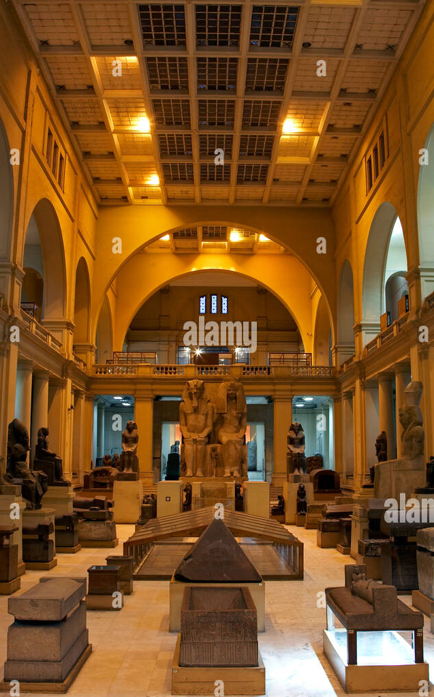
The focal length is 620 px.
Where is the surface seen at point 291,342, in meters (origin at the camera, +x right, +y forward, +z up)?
(4.54, 37.38, 0.36)

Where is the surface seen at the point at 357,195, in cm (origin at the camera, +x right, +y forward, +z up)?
(520, 2304, 565)

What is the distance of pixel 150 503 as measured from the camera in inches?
626

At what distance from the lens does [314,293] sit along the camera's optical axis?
3112cm

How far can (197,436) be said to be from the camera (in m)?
16.8

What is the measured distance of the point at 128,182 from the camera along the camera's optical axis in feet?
85.8

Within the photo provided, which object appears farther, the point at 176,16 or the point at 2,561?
the point at 176,16

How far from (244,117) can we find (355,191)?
5002 millimetres

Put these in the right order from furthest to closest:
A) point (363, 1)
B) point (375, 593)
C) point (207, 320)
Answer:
point (207, 320), point (363, 1), point (375, 593)

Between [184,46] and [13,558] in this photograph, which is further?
[184,46]

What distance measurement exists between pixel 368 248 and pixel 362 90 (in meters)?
5.03

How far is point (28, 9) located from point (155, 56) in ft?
11.8

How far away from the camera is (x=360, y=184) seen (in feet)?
74.0

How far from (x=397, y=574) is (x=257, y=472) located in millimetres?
28879

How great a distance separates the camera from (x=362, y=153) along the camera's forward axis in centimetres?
2227

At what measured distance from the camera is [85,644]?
18.1 ft

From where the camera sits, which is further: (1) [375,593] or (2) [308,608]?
(2) [308,608]

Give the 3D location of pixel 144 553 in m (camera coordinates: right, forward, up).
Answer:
(-1.32, 11.22, -3.76)

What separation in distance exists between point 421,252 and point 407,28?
615 centimetres

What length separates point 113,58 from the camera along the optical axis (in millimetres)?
18780

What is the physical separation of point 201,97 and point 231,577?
1750cm

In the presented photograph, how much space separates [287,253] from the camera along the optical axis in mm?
32581

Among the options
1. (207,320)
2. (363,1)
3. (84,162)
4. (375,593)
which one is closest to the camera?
(375,593)
